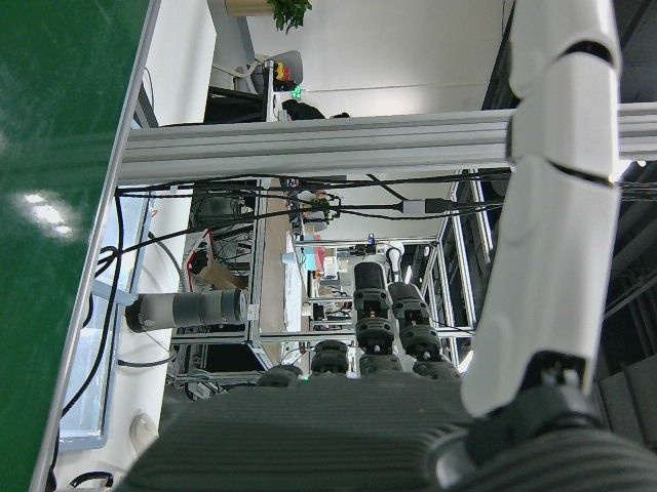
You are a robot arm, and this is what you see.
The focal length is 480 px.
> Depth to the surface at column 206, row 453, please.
Roughly 7.5 centimetres
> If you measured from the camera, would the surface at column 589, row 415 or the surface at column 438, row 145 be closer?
The surface at column 589, row 415
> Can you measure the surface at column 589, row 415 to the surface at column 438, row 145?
Roughly 47.5 centimetres
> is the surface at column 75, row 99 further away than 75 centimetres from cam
No
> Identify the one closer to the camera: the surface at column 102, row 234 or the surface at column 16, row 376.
The surface at column 16, row 376
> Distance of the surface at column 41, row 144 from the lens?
Roughly 27.1 centimetres
